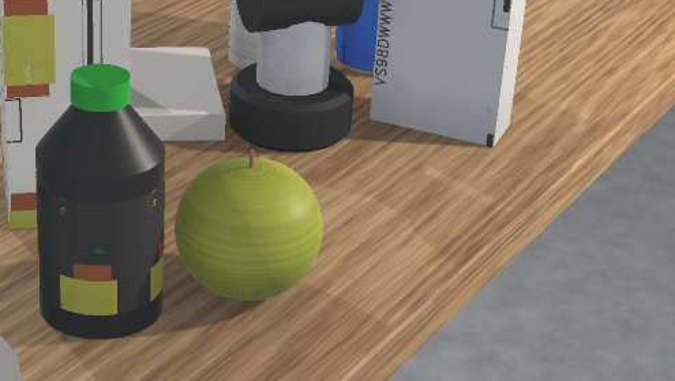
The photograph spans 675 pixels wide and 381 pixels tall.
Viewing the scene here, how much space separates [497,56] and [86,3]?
0.294 m

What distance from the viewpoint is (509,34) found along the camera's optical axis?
934 millimetres

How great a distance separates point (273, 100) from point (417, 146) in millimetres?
105

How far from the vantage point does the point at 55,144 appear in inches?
27.62

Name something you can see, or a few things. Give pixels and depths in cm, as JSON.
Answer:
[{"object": "bottle", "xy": [100, 212], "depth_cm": 70.0}]

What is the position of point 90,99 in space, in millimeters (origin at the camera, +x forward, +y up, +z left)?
(691, 45, 121)

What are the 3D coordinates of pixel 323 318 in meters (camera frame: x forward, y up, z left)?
(0.769, -0.069, 0.007)

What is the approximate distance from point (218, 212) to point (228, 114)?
0.259 meters

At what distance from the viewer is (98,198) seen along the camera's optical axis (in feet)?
2.286

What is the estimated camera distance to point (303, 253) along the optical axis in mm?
752

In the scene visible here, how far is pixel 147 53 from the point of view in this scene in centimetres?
102.1

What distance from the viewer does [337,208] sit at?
87.9 cm

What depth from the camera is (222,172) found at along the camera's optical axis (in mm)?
754

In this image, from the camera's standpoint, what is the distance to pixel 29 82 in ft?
2.579
